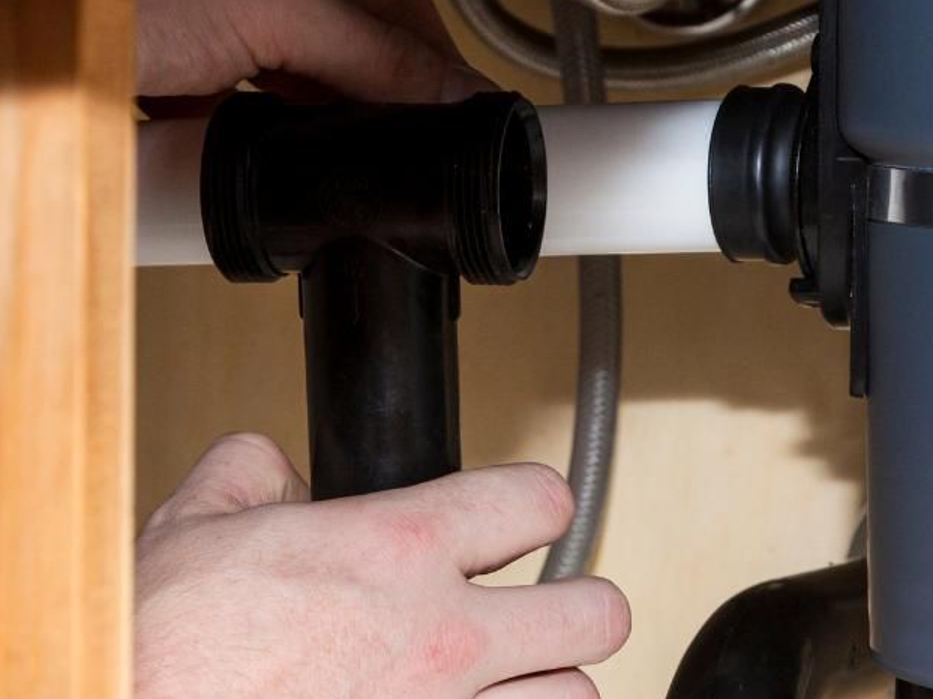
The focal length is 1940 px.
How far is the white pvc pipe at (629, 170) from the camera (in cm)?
58.8
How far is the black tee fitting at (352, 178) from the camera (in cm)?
57.4
